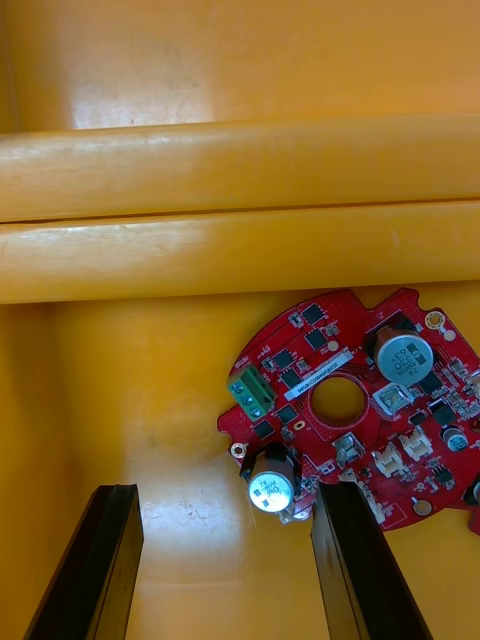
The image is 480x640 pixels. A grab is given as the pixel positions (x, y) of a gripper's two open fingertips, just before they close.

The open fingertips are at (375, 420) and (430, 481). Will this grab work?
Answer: Yes

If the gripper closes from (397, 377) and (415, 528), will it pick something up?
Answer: No

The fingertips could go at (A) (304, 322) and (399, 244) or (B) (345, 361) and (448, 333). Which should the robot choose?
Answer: B

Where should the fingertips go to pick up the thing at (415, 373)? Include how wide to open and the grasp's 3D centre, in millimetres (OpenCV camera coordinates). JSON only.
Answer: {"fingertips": [[346, 378], [450, 312]], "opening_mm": 39, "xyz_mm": [55, 12, 129]}

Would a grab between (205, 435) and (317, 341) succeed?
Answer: Yes

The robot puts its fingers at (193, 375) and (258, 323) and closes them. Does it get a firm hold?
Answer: No

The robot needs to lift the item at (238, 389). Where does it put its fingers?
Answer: [[221, 409], [288, 362]]

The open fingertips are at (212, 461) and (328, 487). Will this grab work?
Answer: Yes

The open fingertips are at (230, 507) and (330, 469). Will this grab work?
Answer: Yes

